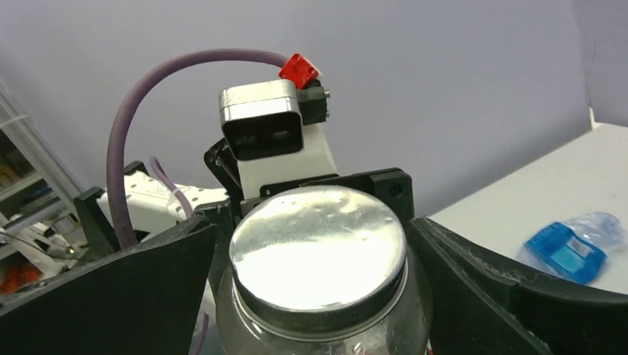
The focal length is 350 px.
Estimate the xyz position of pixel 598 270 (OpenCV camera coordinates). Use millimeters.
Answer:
(387, 126, 465)

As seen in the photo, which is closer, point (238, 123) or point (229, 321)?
point (229, 321)

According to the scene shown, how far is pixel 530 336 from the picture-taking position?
0.212 ft

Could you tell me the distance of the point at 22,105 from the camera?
0.60 m

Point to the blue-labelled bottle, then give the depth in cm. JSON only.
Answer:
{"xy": [576, 249], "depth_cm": 48.5}

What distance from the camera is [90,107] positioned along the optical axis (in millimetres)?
621

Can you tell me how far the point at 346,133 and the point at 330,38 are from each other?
183 mm

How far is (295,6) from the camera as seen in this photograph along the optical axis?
24.40 inches

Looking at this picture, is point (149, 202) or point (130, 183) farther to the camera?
point (130, 183)

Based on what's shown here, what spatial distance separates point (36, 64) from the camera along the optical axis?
0.59 meters

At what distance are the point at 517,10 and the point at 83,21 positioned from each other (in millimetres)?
794

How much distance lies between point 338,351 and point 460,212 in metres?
0.69

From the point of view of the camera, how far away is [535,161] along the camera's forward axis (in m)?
0.76

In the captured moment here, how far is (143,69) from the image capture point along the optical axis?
614mm

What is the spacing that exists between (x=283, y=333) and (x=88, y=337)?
45 mm

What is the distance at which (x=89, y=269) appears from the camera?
8.5 cm

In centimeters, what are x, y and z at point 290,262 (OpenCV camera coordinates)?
(-0.7, 2.4, 9.8)

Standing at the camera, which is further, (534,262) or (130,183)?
(534,262)
